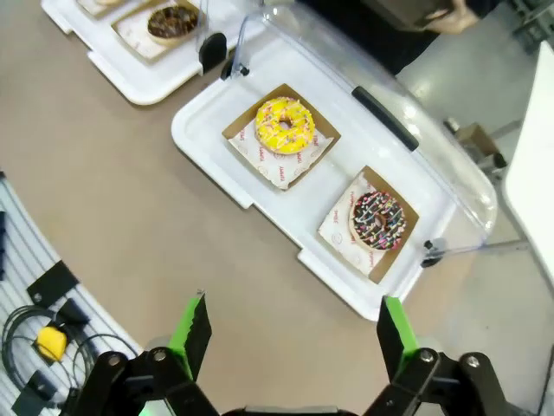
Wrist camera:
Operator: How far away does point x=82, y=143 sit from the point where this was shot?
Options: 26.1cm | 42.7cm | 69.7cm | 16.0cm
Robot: 42.7cm
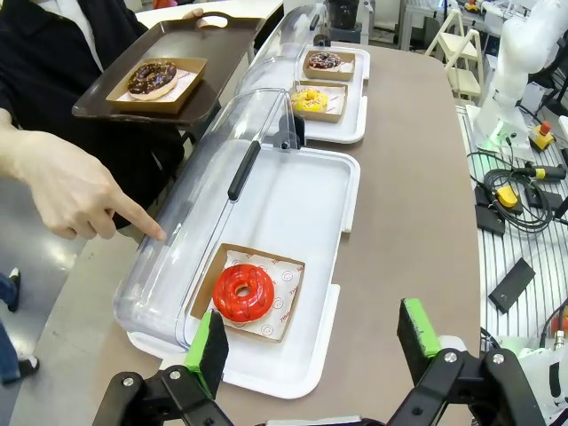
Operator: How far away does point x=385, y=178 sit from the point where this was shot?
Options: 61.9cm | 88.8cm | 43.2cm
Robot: 61.9cm
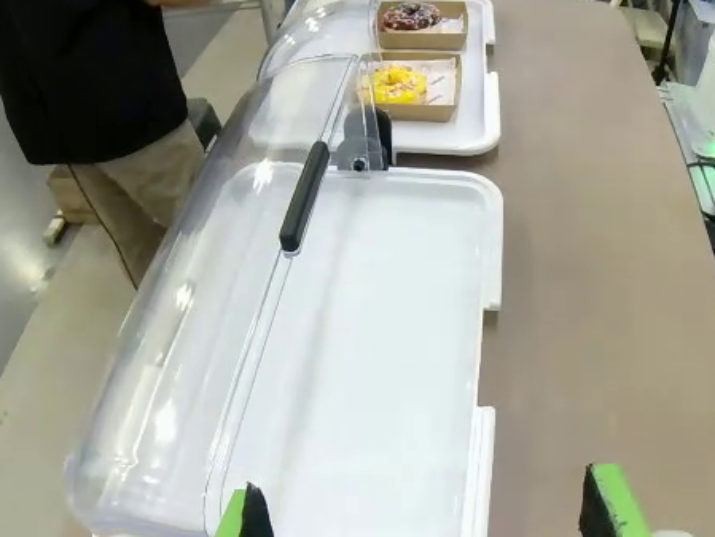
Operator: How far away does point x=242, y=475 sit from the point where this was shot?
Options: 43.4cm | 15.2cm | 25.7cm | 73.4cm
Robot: 43.4cm
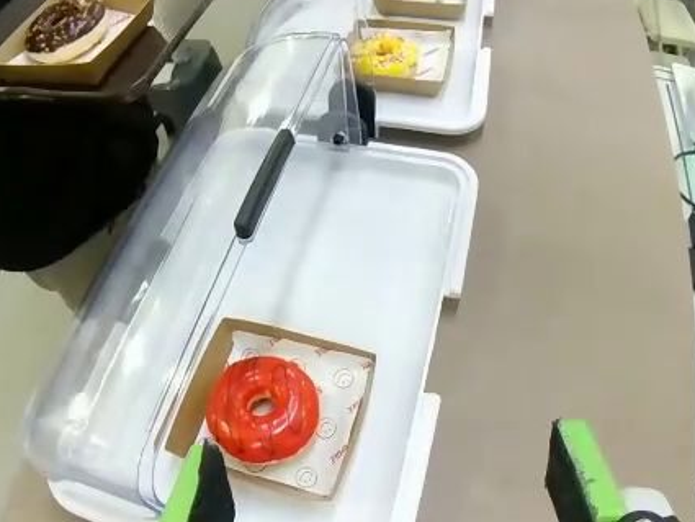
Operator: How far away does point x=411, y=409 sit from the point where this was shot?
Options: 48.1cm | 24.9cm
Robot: 48.1cm
